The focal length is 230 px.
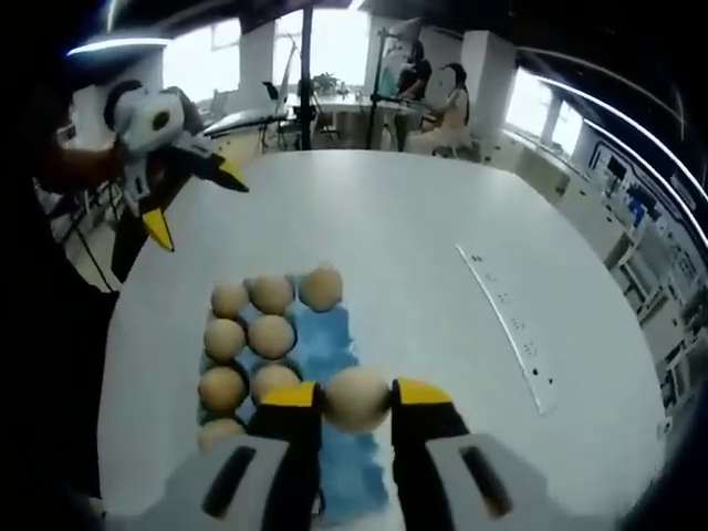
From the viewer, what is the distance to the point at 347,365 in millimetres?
189

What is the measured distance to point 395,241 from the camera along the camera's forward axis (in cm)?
35.4

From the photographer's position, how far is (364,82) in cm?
280.3

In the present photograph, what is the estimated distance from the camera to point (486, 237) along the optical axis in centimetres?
39.2

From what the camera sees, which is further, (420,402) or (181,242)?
(181,242)

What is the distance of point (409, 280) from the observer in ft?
0.989

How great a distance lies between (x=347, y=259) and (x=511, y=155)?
328.9cm

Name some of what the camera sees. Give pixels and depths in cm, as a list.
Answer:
- smooth tan egg [356, 398]: 9.3 cm
- blue moulded egg tray [332, 343]: 20.7 cm

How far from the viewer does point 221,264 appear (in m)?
0.293

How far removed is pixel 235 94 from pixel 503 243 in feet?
14.482

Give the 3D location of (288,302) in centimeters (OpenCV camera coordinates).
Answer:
(-6.4, 2.8, 21.1)

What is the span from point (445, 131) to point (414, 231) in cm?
193.7

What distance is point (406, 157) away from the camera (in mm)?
642

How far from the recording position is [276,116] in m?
0.566

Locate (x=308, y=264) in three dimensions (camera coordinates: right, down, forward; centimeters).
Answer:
(-6.5, -1.0, 30.6)

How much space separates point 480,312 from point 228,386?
0.965 feet

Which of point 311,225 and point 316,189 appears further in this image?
point 316,189

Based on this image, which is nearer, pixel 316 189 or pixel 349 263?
pixel 349 263
